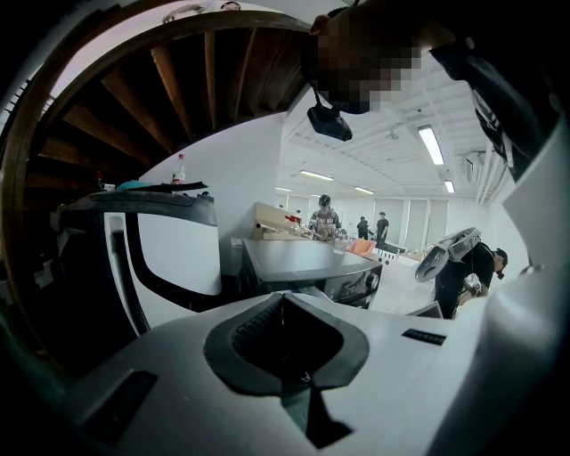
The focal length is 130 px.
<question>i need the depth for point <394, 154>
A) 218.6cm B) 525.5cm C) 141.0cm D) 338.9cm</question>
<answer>A</answer>
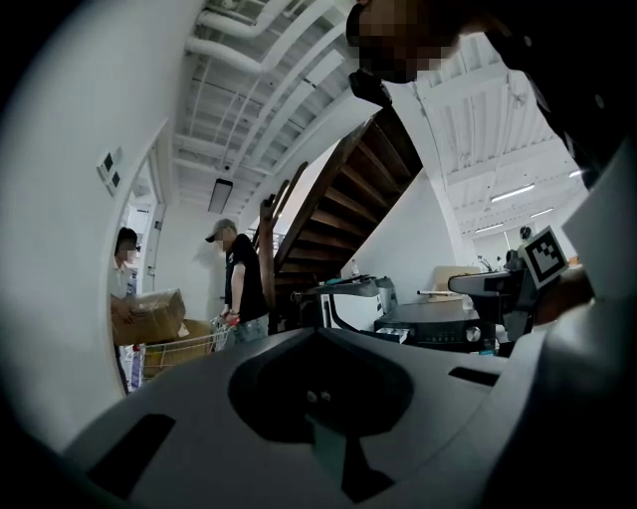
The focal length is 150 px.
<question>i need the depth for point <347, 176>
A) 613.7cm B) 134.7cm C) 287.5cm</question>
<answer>B</answer>
